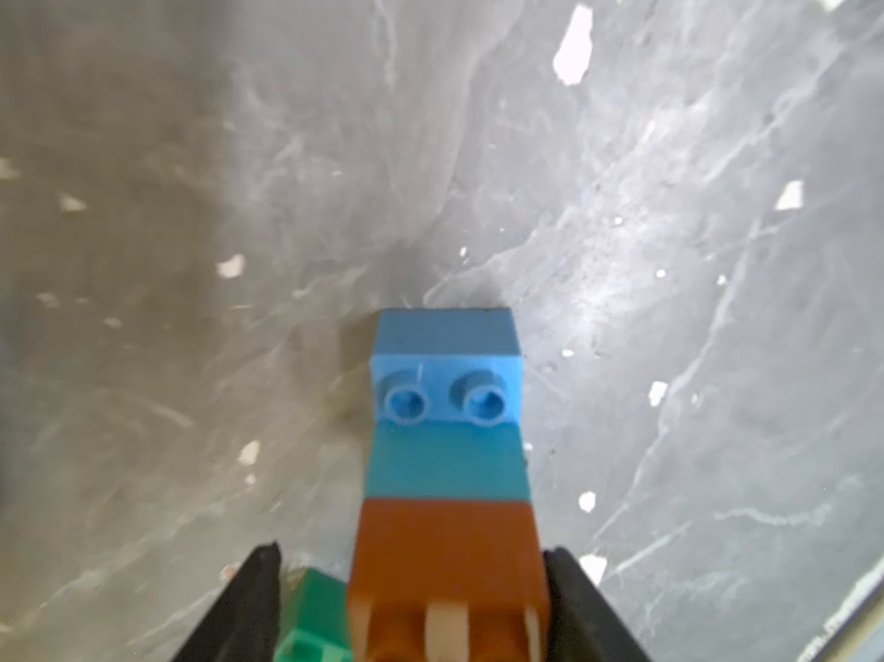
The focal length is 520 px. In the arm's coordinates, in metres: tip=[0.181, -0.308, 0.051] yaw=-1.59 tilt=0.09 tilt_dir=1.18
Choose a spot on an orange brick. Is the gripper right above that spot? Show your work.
Orange brick: at (450, 599)
Going straight down, the gripper lands at: (399, 578)
Error right in the image ≈ 0.009 m
Error up in the image ≈ 0.011 m (measured parallel to the ground, though from here the point appears below the landing spot)
Image right, in the arm's axes = (cos(yaw), sin(yaw)) = (cos(-1.59), sin(-1.59)) = (-0.019, -1.000)
Image up, in the arm's axes = (-sin(yaw), cos(yaw)) = (1.000, -0.019)
Move = error right · image right + error up · image up = 0.009 · (-0.019, -1.000) + 0.011 · (1.000, -0.019) = (0.011, -0.009) m
New position = tip + move = (0.181, -0.308) + (0.011, -0.009) = (0.192, -0.317) m
Distance to move = √(0.011² + (-0.009)²) = 0.014 m
Lined up (within 0.02 m)? 0.014 < 0.02, so yes
